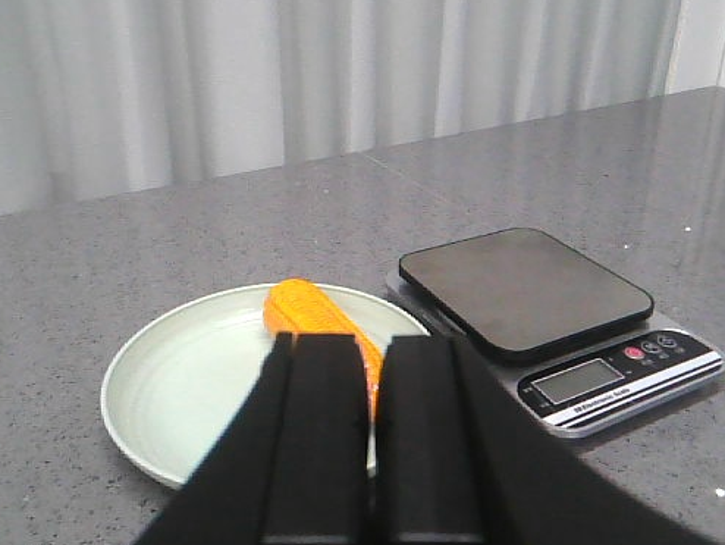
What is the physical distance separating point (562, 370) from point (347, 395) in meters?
0.366

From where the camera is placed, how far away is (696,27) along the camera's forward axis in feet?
3.550

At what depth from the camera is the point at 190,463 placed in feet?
1.293

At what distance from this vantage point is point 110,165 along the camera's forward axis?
2.457 feet

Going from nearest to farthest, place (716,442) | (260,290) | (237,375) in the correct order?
1. (716,442)
2. (237,375)
3. (260,290)

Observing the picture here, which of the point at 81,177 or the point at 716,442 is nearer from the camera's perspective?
the point at 716,442

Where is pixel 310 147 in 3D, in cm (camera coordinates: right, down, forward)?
(-6.3, -15.0, 85.5)

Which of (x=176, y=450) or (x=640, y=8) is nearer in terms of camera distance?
(x=176, y=450)

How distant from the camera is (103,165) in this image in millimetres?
750

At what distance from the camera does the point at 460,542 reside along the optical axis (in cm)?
7.8

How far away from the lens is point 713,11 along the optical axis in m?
1.082

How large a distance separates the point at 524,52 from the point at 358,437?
3.087 feet

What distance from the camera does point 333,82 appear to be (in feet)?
2.752

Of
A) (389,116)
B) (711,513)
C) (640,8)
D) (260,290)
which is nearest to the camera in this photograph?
(711,513)

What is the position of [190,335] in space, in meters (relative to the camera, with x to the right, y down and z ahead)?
(-0.115, 0.042, 0.488)

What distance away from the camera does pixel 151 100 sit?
0.726 metres

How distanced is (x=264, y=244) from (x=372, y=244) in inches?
3.76

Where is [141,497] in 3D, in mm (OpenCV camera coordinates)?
(-113, 114, 383)

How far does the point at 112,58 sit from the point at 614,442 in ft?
1.850

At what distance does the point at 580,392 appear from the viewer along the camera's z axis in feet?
1.385

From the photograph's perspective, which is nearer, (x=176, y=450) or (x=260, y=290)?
(x=176, y=450)

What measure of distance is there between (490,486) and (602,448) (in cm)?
36.3

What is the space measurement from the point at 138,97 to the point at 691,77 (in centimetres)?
86.6
